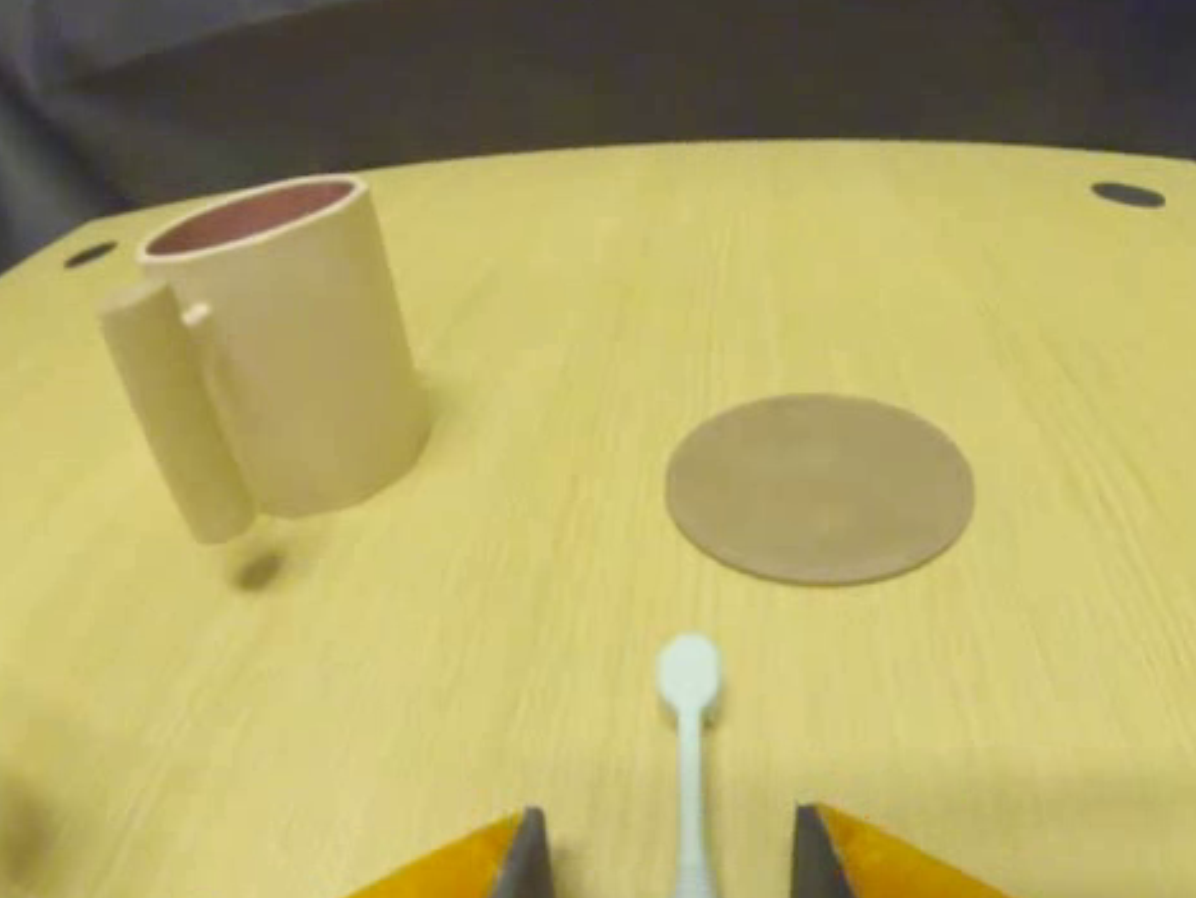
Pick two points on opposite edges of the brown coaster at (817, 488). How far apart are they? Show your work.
True span: about 9.2 cm
Edges: (664, 489), (972, 489)
Span in pixels = 972 - 664 = 308 px
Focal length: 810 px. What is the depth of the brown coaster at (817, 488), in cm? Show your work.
Distance from the camera = focal length * true span / span in pixels = 810 * 9.2 / 308 = 24.2 cm
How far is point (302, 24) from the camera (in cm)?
56.6
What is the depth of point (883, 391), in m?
0.282
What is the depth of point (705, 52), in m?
0.572
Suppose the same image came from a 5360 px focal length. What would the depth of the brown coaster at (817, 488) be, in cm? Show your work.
Distance from the camera = focal length * true span / span in pixels = 5360 * 9.2 / 308 = 160.1 cm
